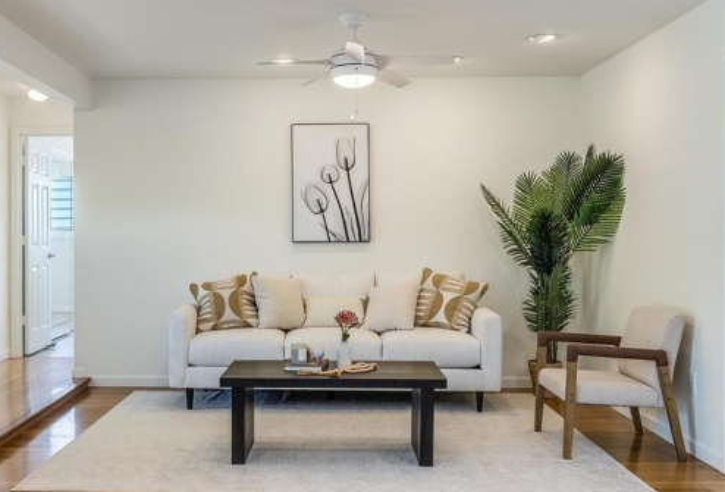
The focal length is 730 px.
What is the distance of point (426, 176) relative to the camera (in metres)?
6.20

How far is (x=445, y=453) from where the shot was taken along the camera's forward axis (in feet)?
14.0

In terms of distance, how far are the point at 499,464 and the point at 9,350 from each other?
5.10m

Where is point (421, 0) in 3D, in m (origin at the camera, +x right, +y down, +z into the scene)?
(0.32, -1.35, 4.06)

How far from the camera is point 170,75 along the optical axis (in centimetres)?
592

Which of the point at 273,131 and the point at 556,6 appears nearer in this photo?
the point at 556,6

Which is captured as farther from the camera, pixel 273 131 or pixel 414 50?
pixel 273 131

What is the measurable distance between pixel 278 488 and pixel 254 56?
3067mm

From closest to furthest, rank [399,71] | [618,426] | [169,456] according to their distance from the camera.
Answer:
[169,456], [618,426], [399,71]

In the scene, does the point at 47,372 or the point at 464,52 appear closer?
the point at 464,52

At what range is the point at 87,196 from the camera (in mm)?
6000

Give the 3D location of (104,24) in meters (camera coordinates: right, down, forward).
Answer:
(-1.58, -1.36, 4.37)

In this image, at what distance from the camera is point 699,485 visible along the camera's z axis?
12.6 feet

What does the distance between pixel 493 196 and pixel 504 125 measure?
1.98 feet

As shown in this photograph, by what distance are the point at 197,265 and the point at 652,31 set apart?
12.5 ft

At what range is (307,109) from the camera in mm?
6139

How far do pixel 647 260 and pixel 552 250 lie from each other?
2.70 feet

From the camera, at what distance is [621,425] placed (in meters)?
5.02

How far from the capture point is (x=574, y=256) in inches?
243

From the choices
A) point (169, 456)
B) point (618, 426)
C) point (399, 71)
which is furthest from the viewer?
point (399, 71)

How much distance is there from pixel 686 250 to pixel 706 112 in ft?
2.62

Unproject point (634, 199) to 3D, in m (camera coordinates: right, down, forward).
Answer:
(1.83, -0.32, 5.13)

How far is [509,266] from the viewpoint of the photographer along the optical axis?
6223 millimetres
